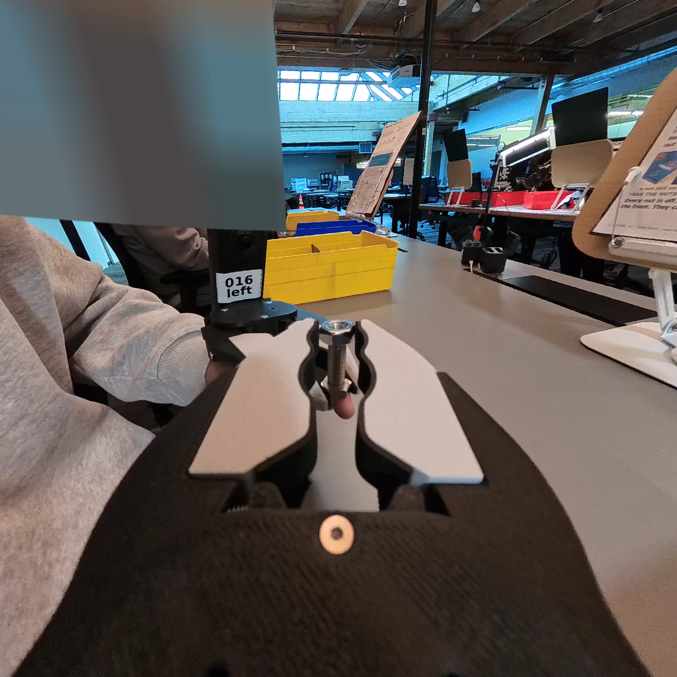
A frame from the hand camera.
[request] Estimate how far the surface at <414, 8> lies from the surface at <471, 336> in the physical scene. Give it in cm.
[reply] approx 665.6 cm
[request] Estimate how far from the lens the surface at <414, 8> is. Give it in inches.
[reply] The camera is 176.2 in from the surface at <414, 8>.
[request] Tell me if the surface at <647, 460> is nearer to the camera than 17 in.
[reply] Yes.
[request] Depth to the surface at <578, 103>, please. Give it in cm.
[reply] Depth: 147.2 cm.
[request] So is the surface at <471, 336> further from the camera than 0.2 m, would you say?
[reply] Yes.
